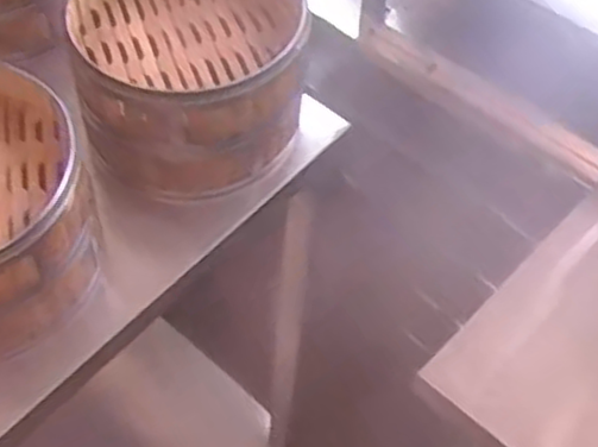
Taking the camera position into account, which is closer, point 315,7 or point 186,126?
point 186,126

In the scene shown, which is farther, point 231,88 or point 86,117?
point 86,117

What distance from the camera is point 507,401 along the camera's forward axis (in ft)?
5.133

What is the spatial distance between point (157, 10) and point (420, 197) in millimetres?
605

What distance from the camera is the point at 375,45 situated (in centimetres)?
128.5

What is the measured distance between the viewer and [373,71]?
1305 mm

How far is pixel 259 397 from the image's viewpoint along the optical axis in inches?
61.63

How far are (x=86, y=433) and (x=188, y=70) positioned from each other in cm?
93.1

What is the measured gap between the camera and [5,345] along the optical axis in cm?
68.1

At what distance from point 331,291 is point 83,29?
687mm

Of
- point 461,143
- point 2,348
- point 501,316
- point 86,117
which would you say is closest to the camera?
point 2,348

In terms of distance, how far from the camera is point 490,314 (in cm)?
146.2

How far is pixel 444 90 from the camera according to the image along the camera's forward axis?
127.5cm

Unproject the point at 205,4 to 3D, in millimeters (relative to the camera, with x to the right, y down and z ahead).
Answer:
(-89, -210, 813)

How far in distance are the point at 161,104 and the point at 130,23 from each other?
5.28 inches

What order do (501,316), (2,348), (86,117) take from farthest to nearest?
1. (501,316)
2. (86,117)
3. (2,348)

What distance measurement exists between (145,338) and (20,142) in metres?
0.856

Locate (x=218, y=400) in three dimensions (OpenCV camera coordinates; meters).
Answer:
(-0.144, 0.312, 1.551)

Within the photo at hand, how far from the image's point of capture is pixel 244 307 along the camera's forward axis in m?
1.519

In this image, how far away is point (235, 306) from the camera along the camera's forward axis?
1.521 metres

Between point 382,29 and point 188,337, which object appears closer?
point 382,29

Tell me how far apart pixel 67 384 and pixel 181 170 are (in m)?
0.204

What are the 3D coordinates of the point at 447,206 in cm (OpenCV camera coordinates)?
(20.9, -2.6, 126.0)
